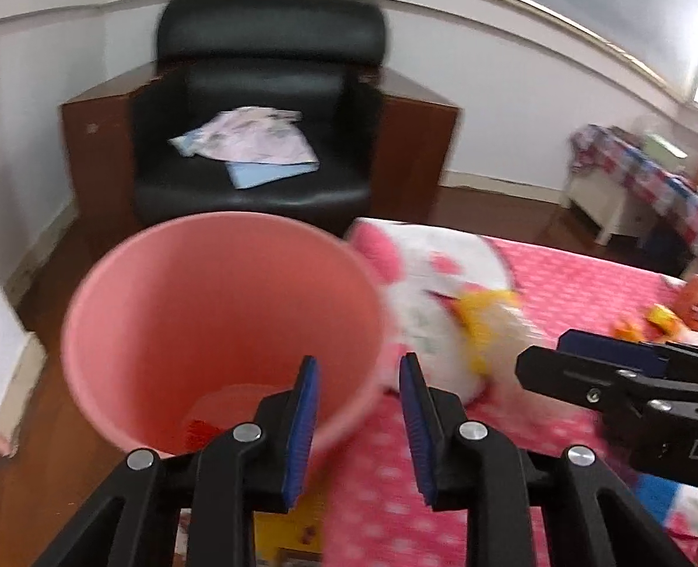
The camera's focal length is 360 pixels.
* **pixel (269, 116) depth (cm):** 88
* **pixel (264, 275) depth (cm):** 32
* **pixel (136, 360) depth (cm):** 26
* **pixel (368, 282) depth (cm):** 26
